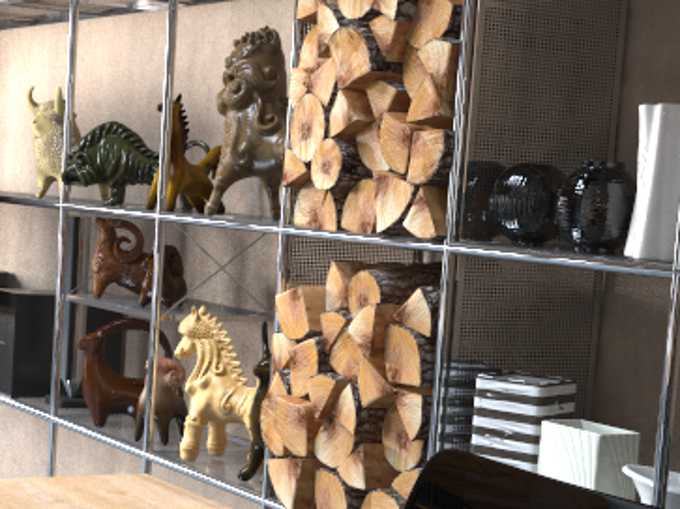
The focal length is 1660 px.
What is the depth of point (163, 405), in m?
4.106
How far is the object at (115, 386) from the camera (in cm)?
436.8
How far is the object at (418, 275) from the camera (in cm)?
327.2
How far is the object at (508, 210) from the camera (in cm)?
306.7
